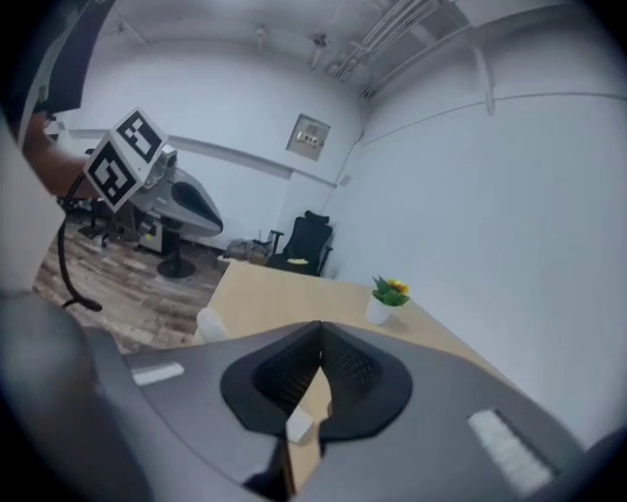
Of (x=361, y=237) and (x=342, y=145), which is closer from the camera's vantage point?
(x=361, y=237)

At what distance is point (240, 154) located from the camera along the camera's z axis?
1821mm

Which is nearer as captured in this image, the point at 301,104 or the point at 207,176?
the point at 301,104

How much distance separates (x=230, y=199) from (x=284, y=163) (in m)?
0.89

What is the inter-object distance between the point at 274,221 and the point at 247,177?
72.6 centimetres

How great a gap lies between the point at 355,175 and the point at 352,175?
0.10m

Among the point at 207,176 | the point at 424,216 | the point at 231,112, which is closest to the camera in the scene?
the point at 424,216

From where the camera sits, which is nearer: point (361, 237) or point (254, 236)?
point (361, 237)

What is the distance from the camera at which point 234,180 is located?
1.92m

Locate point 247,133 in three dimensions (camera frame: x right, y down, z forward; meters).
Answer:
(-0.866, -1.485, 1.634)

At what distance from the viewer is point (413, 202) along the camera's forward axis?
96.8 centimetres

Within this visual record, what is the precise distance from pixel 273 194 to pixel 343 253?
1.27m

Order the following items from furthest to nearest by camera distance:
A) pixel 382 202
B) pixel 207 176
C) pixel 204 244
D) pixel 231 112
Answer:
pixel 204 244
pixel 207 176
pixel 231 112
pixel 382 202

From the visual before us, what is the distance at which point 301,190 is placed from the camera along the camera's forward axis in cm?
209.7

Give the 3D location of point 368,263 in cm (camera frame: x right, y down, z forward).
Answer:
(48.7, 11.7, 134.0)

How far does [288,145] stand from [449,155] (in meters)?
1.82

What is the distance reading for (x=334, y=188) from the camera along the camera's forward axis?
2.16m

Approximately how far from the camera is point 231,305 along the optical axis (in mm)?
403

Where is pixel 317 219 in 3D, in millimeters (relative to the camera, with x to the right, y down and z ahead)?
(55, -432, 2106)

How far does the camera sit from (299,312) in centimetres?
47.5

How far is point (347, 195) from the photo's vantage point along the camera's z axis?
198.6 cm

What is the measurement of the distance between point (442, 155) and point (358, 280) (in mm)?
1215

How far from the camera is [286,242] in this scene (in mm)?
2270
